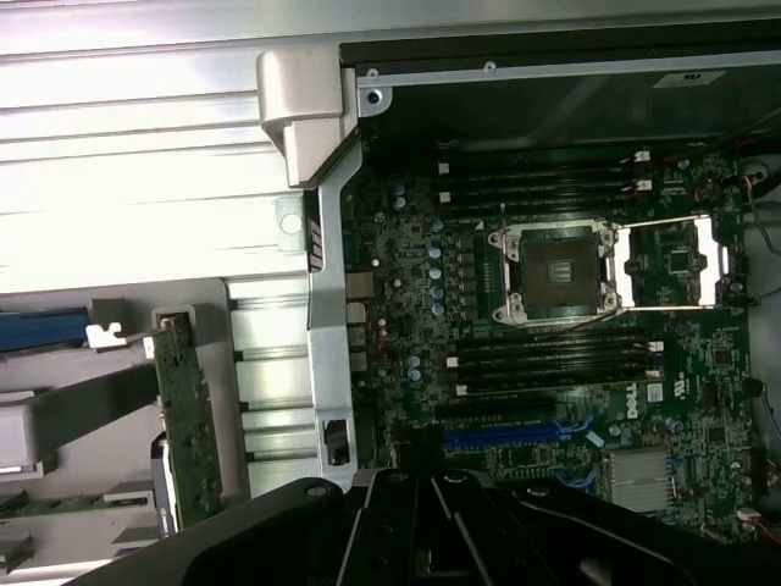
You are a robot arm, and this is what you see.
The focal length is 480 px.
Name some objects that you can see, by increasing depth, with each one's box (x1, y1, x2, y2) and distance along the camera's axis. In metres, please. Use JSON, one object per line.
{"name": "blue plastic part", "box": [0, 308, 90, 352], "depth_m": 0.261}
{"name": "blue plastic part", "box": [443, 415, 593, 449], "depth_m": 0.350}
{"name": "green computer motherboard", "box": [342, 146, 766, 542], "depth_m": 0.353}
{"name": "blue plastic part", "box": [554, 469, 597, 490], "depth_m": 0.353}
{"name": "silver heatsink", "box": [611, 448, 672, 513], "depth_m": 0.354}

